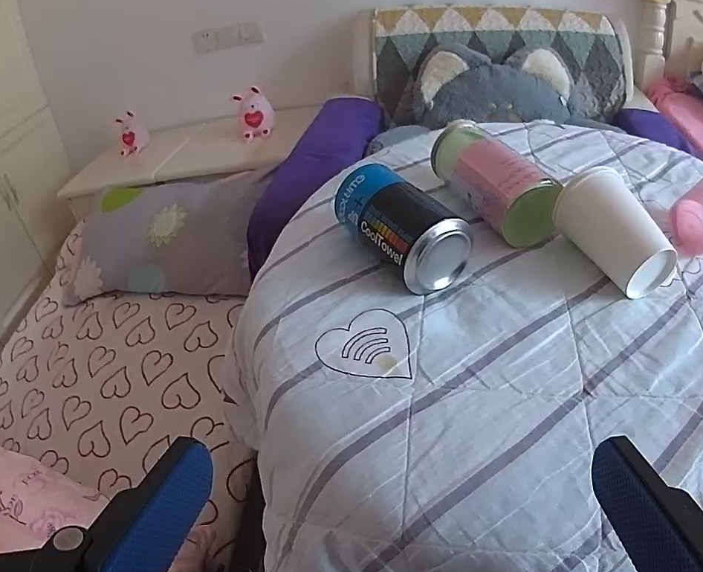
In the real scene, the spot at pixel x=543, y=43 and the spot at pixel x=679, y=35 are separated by 48.2 cm, point to point.
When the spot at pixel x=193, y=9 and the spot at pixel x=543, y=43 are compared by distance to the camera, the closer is the spot at pixel x=543, y=43.
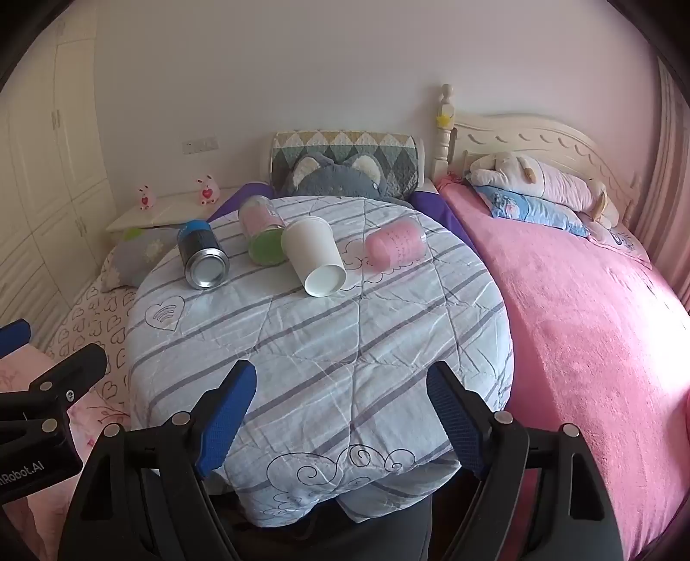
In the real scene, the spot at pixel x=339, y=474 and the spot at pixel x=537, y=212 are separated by 125.5 cm, point to point.
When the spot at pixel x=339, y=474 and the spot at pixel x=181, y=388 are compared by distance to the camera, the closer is the spot at pixel x=339, y=474.
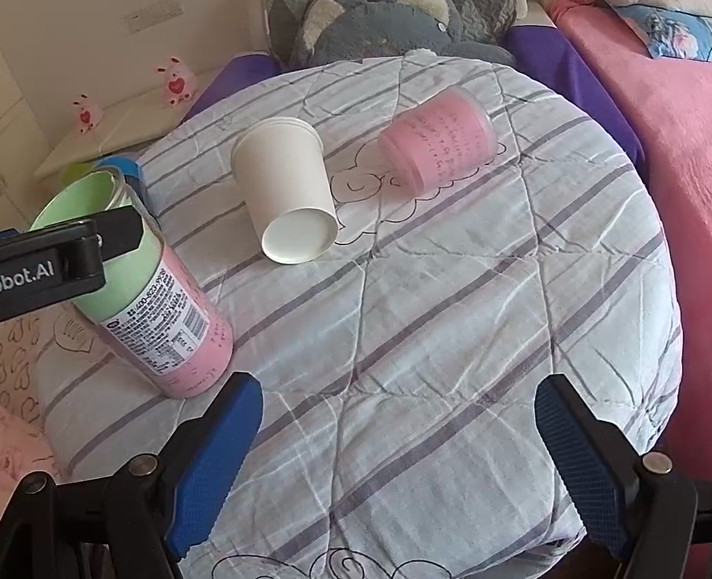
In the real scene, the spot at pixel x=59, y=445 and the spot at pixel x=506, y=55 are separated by 96.9 cm, point to point.
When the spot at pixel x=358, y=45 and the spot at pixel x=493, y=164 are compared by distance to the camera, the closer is the spot at pixel x=493, y=164.
